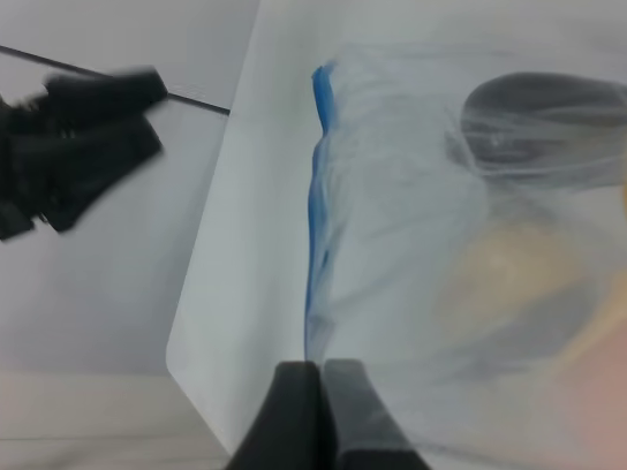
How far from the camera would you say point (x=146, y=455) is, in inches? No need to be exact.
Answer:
58 inches.
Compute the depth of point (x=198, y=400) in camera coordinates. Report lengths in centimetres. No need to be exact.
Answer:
81 centimetres.
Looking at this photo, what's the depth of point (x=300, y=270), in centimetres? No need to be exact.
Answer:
68 centimetres.
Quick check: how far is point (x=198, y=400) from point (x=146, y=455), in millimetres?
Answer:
752 millimetres.
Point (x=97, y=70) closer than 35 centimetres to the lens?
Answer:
No.
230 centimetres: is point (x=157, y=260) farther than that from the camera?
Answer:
No.
